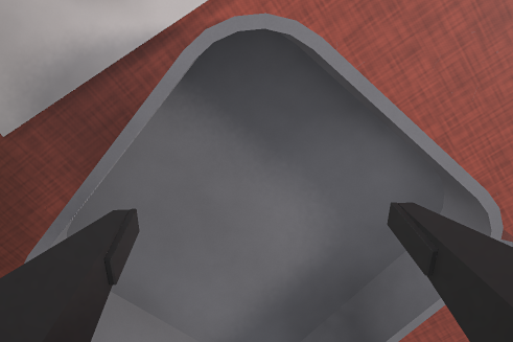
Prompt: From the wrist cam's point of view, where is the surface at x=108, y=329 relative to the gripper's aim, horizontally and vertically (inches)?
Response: left by 3.6, then down by 4.8

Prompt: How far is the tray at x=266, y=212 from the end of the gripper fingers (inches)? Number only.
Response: 3.9

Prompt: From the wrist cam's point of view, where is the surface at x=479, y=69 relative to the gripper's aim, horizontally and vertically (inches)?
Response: right by 5.3, then up by 1.5

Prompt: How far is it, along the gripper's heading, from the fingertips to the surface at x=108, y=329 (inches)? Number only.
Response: 2.2

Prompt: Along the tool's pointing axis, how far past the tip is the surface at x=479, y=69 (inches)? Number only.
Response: 3.5

